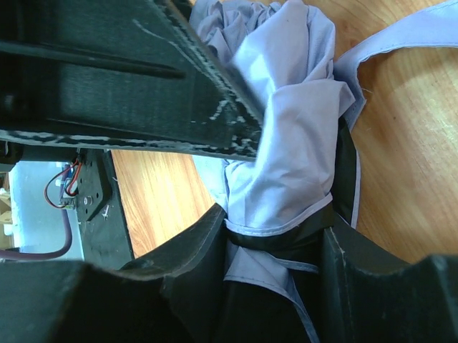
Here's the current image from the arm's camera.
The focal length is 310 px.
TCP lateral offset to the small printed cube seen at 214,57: Not found
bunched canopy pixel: 287,143
